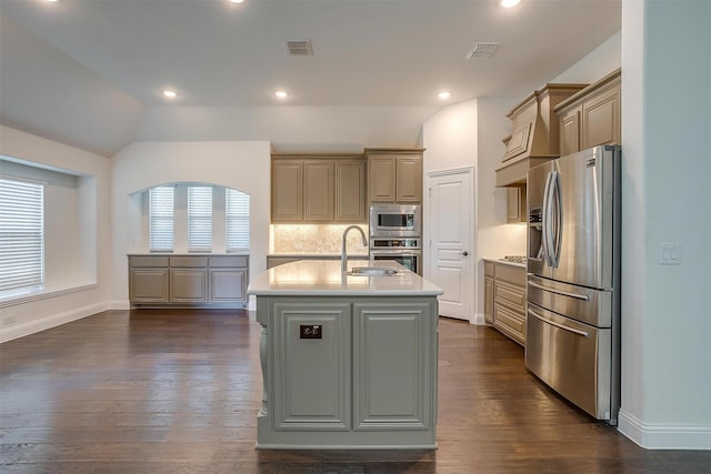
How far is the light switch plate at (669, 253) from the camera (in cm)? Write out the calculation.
Endpoints: (658, 253), (680, 253)
True size ≈ 12.7 cm
Apparent size = 680 - 658 = 22 px
Focal length ≈ 360 px
Distance from the camera = focal length · true size / apparent size = 360 · 12.7 / 22 = 207.8 cm
